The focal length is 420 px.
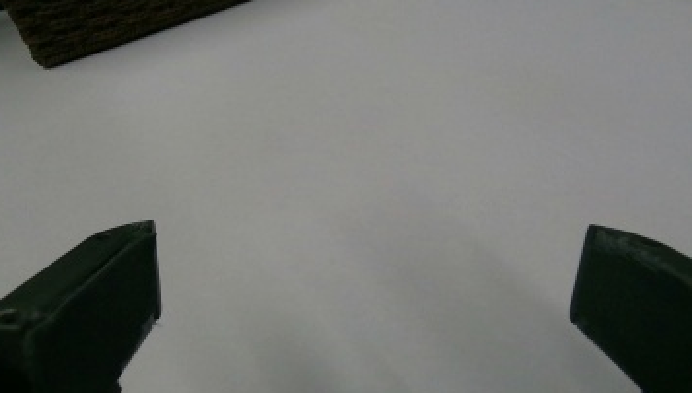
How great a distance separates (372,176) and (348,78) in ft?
0.324

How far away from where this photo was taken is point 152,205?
0.219 meters

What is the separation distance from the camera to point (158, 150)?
0.822 feet

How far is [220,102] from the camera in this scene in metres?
0.283

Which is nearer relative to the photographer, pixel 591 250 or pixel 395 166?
pixel 591 250

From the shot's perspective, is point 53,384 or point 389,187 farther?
point 389,187

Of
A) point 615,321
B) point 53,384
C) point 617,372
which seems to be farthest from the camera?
point 617,372

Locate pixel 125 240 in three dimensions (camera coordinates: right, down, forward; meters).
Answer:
(-0.040, 0.008, 0.074)

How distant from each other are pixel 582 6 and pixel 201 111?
0.984 feet

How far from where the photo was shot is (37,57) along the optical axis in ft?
1.070

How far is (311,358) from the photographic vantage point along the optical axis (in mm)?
155

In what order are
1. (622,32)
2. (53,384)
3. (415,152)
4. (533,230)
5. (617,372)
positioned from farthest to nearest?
1. (622,32)
2. (415,152)
3. (533,230)
4. (617,372)
5. (53,384)

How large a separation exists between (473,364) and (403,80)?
7.51 inches

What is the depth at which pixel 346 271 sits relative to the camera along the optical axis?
181mm

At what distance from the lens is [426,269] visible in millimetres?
179

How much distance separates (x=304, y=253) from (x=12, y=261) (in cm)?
14.6

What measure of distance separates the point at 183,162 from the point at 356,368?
0.156m

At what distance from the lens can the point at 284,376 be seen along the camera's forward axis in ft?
0.495

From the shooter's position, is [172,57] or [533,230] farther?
[172,57]

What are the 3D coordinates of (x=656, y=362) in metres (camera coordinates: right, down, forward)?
(0.052, 0.028, 0.074)

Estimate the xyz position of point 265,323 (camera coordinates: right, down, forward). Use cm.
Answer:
(-3.2, 5.1, 16.6)

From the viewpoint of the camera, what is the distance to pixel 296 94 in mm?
282

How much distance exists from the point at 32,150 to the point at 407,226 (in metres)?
0.245
